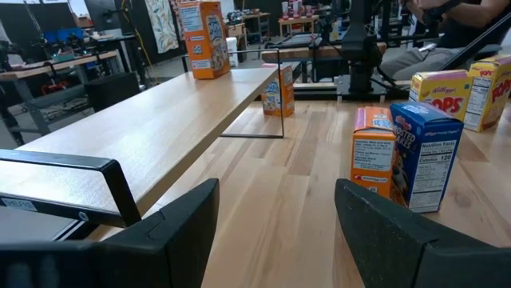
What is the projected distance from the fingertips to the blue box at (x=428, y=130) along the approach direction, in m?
0.158
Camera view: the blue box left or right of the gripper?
right
